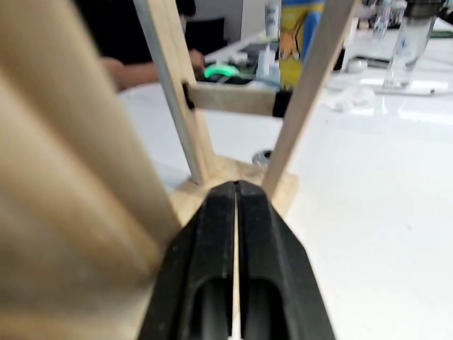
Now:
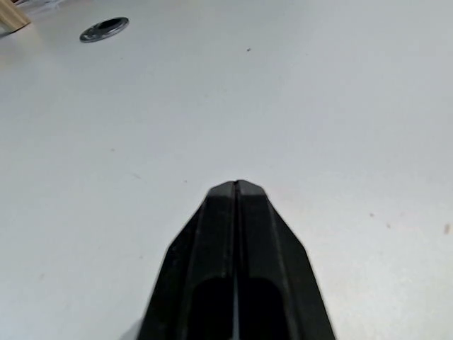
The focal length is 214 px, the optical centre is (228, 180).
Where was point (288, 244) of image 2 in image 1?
on the gripper
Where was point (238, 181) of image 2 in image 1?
on the gripper
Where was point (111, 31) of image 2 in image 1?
[264, 161]
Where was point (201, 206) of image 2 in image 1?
on the gripper
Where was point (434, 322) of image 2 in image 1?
out of view
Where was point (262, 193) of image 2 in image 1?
on the gripper
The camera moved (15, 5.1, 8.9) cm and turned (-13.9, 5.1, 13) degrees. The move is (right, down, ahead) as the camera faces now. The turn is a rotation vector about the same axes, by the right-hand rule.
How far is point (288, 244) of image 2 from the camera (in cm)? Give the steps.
Same point in image 1: it moves with the camera, so can't triangulate
Depth by eye ~ 7.7 cm
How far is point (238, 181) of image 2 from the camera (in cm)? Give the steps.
Same point in image 1: it moves with the camera, so can't triangulate
Depth by eye ~ 10.7 cm
